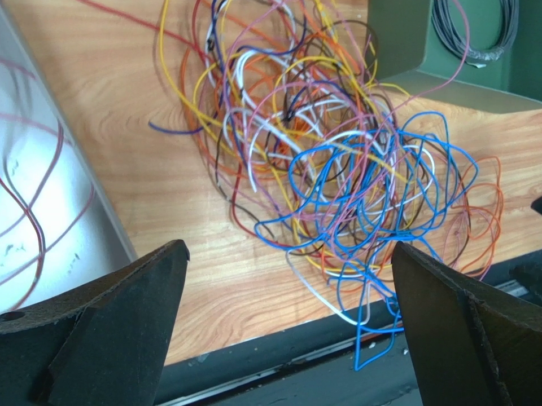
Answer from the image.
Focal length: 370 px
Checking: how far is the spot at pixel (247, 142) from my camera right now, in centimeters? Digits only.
24.7
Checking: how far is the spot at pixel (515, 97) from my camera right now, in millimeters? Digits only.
309
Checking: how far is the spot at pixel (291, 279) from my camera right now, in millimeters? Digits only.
295
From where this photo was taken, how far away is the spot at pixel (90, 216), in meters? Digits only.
0.233
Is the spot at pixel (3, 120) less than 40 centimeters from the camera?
yes
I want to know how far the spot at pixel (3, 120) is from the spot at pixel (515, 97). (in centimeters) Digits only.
37.9
